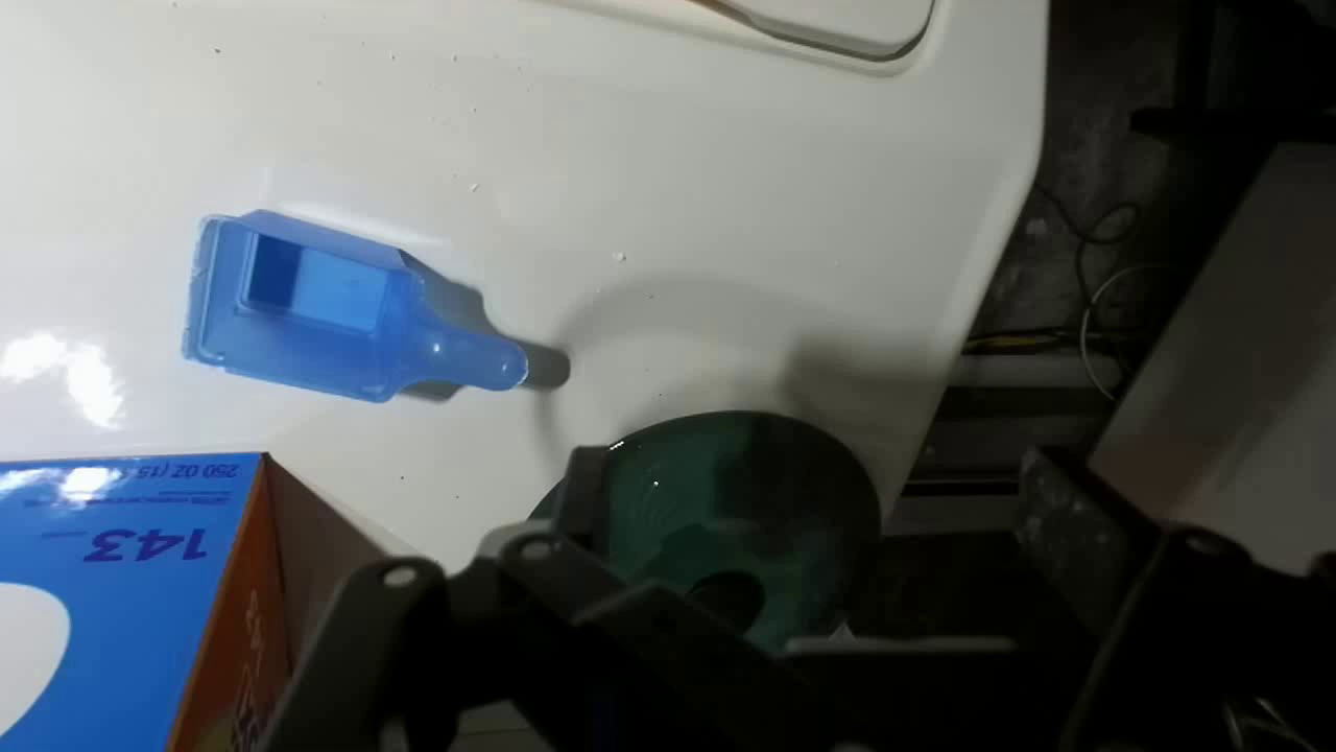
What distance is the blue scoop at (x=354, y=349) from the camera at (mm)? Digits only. 332
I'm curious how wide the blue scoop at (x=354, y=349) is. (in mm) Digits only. 67
